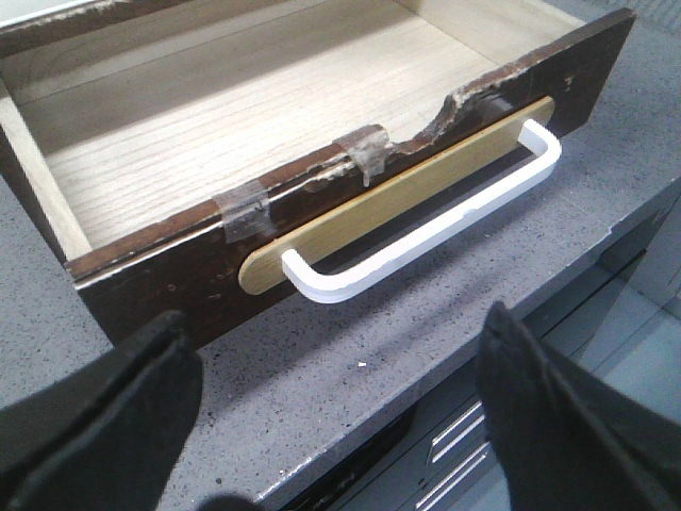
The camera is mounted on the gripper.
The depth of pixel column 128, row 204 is 29.0 centimetres.
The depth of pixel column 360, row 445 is 34.4 centimetres.
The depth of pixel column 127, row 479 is 8.4 centimetres.
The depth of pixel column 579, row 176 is 46.4 centimetres.
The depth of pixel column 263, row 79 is 36.3 centimetres.
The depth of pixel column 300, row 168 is 20.7 centimetres.
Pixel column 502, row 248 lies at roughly 41.3 centimetres from the camera.
